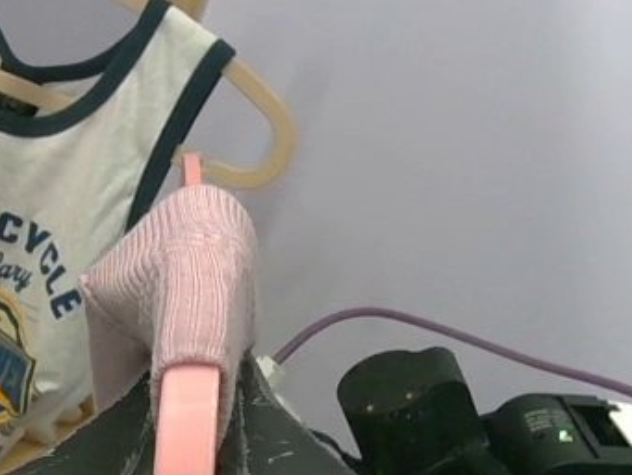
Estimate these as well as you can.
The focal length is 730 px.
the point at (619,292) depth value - 77.5 cm
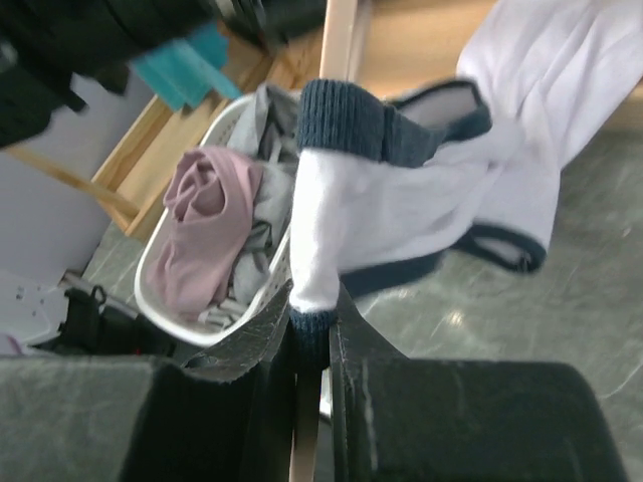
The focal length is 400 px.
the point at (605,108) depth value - 38.1 cm
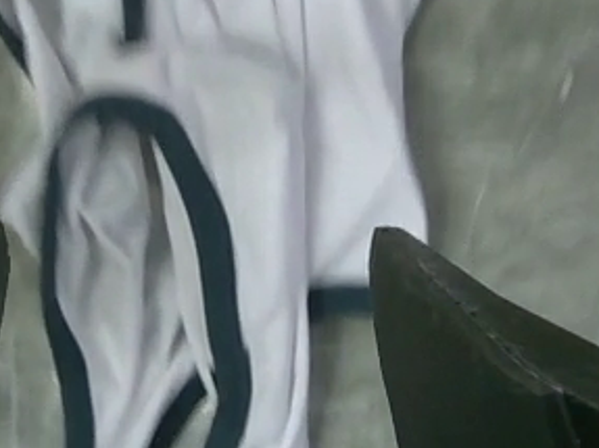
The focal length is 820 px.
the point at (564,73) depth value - 37.0 cm
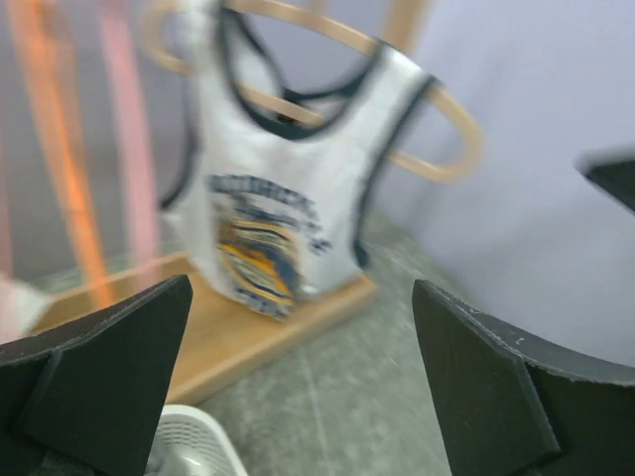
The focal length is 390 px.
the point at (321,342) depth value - 66.8 cm
